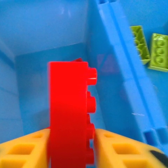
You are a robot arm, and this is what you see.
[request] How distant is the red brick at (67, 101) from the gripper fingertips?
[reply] Measured from the fingertips, the red brick at (67, 101) is 1.2 inches away.
